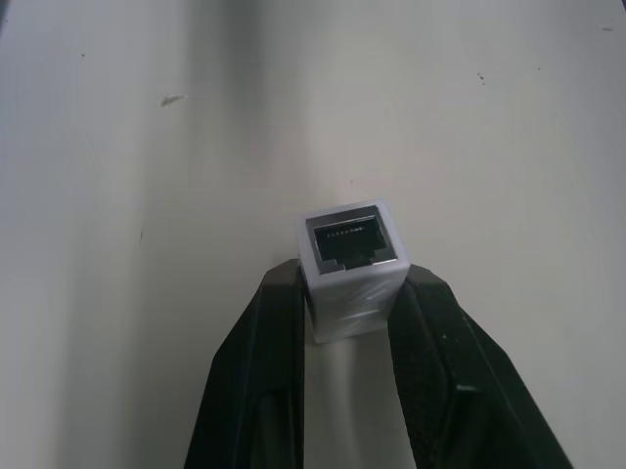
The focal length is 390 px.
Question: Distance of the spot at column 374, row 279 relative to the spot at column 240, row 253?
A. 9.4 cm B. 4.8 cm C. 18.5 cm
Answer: B

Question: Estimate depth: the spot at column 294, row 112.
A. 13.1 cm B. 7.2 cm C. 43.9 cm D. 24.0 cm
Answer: A

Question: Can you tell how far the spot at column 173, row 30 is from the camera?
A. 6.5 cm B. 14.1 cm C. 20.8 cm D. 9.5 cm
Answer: B

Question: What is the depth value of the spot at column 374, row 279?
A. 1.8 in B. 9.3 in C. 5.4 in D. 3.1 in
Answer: D

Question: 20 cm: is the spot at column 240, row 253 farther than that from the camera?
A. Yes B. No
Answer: B

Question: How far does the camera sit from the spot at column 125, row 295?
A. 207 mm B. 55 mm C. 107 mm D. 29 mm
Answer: C

